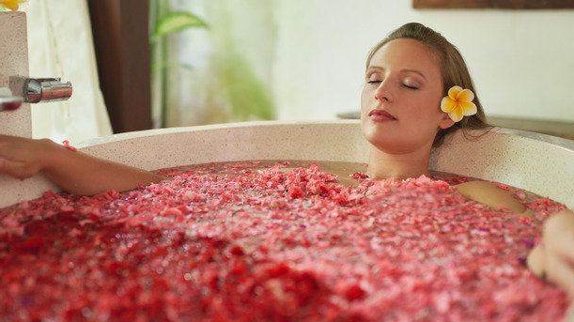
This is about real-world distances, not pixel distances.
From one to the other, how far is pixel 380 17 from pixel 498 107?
27.5 inches

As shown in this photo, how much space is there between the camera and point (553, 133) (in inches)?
96.6

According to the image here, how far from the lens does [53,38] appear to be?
9.06 feet

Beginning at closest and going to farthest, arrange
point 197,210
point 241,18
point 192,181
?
point 197,210, point 192,181, point 241,18

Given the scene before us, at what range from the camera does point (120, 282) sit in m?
0.96

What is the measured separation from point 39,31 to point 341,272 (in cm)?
215

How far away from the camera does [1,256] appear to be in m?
1.04

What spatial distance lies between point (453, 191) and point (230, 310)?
2.64ft

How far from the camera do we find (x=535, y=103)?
281cm

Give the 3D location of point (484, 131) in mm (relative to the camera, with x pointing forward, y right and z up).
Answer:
(1755, 514, 76)

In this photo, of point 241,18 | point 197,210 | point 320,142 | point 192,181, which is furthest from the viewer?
point 241,18

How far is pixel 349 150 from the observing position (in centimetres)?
192

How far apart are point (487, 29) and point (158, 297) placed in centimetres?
233

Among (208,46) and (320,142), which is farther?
(208,46)

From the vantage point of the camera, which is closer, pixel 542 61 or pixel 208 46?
pixel 542 61

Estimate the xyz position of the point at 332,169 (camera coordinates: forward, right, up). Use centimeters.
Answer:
(182, 12, -2)

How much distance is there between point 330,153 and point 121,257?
0.97m

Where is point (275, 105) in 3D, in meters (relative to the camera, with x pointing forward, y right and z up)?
(3.72, -0.06, 0.31)

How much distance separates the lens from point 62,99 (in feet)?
4.59

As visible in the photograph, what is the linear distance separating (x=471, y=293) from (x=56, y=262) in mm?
626

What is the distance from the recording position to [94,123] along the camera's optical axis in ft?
9.22

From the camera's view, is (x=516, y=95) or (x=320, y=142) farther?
(x=516, y=95)

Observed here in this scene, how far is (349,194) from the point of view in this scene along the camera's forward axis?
1477mm
